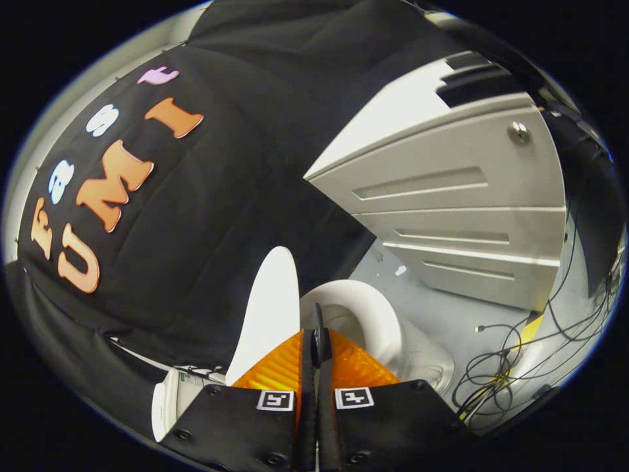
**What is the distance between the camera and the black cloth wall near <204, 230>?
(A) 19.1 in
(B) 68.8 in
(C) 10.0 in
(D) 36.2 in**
D

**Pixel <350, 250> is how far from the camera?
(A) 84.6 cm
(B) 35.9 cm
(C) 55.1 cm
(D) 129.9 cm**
D

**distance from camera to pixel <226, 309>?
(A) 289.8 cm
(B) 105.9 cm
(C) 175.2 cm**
B

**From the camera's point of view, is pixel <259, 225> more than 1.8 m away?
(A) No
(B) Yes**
A

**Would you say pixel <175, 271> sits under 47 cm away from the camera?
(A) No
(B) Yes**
A

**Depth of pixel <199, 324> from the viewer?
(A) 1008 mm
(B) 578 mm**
A

